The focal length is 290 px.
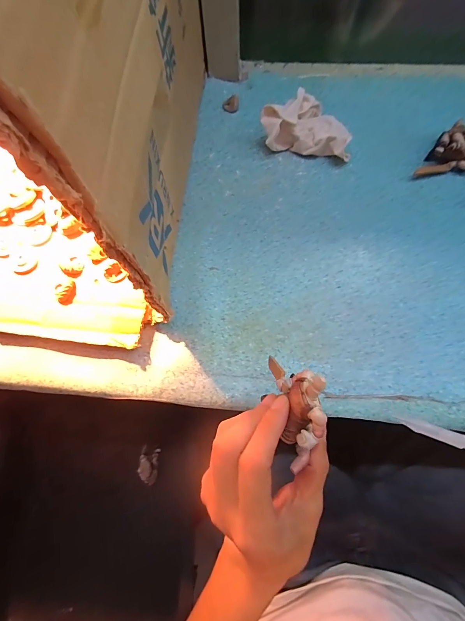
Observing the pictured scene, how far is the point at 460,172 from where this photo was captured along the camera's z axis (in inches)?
12.43

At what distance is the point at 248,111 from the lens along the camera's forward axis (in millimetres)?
358

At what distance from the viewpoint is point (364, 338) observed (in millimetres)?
265

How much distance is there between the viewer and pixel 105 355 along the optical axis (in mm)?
265

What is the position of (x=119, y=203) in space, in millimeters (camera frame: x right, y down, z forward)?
(-57, -54, 148)

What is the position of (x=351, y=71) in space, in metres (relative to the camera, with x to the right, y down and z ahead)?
(0.156, -0.312, 0.381)

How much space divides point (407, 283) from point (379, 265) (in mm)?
31

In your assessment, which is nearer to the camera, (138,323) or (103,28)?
(103,28)

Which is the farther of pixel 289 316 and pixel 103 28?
pixel 289 316

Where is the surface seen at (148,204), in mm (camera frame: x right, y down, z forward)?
(-57, -71, 197)

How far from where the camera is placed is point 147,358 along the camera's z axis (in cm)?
26.4

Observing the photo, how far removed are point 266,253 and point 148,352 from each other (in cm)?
15.0

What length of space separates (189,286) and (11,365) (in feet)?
0.584

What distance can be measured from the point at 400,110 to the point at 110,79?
0.367m

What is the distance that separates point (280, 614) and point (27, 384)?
0.374 meters

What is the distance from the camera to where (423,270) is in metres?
0.285

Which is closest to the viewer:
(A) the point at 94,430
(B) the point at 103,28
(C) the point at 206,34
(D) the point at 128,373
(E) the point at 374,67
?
(B) the point at 103,28

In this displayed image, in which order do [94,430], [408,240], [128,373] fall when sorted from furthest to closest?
[94,430], [408,240], [128,373]

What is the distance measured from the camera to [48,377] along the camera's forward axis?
0.861 feet

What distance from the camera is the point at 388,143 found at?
0.342 m

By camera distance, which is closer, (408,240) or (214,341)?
(214,341)

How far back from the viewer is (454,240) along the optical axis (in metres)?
0.295

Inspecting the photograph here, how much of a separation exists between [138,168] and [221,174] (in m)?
0.173
